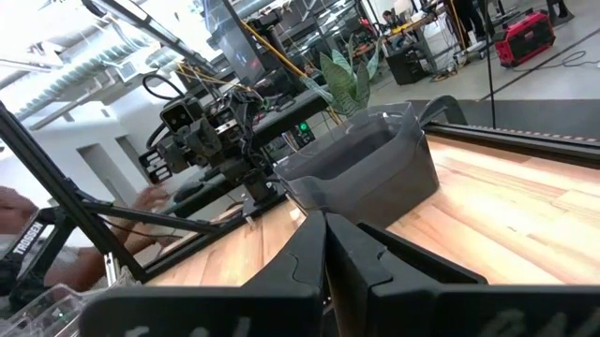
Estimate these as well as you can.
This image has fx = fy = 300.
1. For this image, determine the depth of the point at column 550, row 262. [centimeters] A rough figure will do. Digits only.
24
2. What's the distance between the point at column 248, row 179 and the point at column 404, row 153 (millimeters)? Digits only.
408
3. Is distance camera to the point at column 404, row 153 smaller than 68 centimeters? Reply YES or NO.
YES.
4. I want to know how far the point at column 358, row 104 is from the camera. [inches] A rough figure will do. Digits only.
24
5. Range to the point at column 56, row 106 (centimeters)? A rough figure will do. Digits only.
408
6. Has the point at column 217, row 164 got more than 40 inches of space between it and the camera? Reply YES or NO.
NO.
